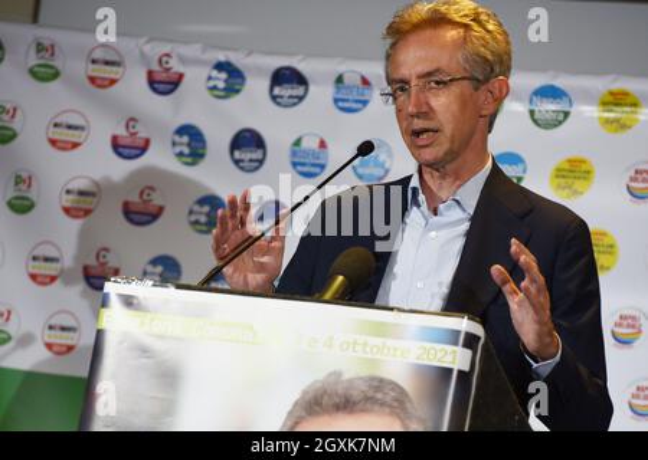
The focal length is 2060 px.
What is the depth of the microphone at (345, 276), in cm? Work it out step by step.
Edges: (367, 248), (330, 300)
Physical size across the line of sight ~ 8.0 cm
Apparent size = sqrt((367 - 330)**2 + (300 - 248)**2) = 64 px
Depth = focal length * physical size / apparent size = 2060 * 8.0 / 64 = 257.5 cm
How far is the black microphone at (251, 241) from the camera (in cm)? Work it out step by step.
Edges: (198, 283), (373, 143)
Physical size across the line of sight ~ 30.0 cm
Apparent size = sqrt((373 - 198)**2 + (283 - 143)**2) = 224 px
Depth = focal length * physical size / apparent size = 2060 * 30.0 / 224 = 275.9 cm
